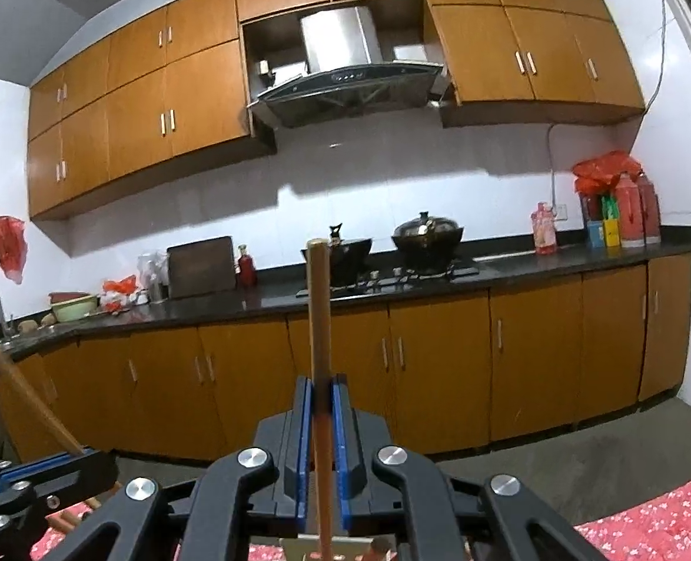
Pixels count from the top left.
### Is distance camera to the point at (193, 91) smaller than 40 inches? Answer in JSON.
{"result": false}

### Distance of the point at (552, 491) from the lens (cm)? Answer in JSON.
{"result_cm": 100.3}

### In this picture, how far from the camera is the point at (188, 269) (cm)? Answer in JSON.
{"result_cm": 186.8}

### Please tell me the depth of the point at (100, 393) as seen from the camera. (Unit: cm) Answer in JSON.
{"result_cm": 146.9}

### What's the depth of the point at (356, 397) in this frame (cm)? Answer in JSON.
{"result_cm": 134.1}

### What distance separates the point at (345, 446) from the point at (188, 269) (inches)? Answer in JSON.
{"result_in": 78.1}

